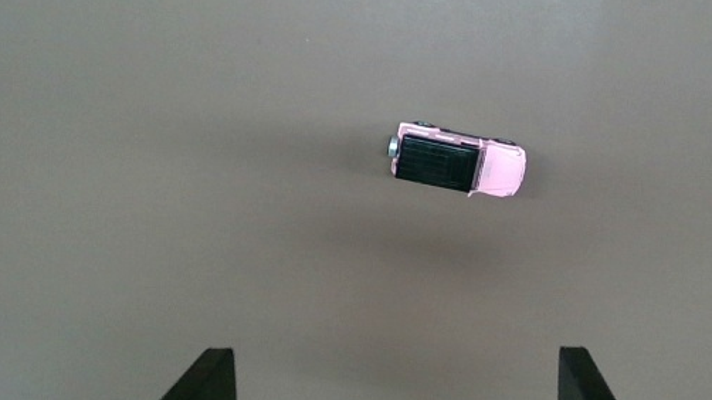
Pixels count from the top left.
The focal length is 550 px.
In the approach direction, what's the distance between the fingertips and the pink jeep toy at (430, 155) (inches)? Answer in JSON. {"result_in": 13.2}
